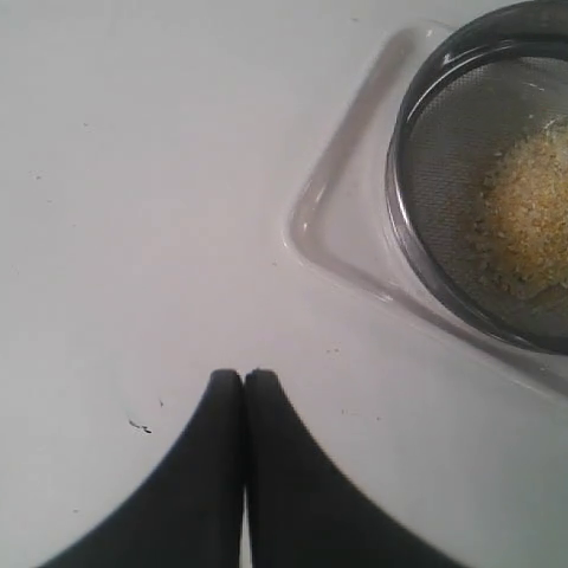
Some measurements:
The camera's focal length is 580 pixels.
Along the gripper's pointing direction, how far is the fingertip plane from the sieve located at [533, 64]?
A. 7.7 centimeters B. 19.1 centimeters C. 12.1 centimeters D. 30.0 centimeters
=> D. 30.0 centimeters
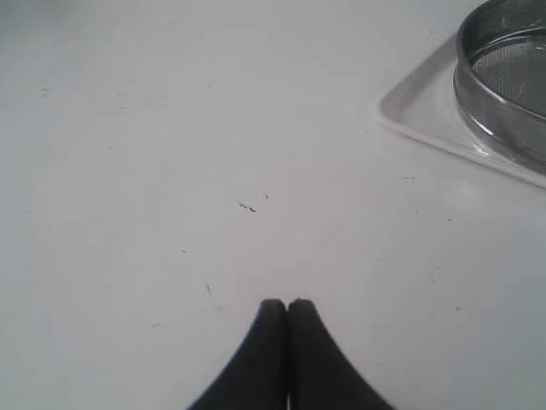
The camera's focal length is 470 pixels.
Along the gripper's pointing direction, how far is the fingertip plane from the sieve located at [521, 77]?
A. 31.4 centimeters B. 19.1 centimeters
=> A. 31.4 centimeters
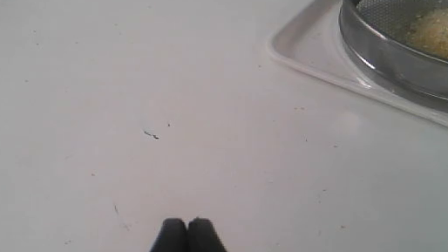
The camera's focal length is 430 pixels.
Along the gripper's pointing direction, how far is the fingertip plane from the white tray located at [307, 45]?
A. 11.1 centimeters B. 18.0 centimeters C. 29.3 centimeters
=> C. 29.3 centimeters
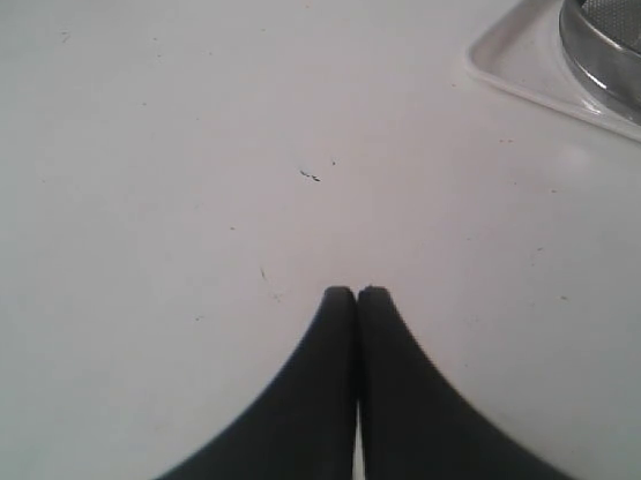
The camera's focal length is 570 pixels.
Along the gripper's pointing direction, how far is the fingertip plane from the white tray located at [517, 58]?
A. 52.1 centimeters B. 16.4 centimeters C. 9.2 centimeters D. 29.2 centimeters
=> D. 29.2 centimeters
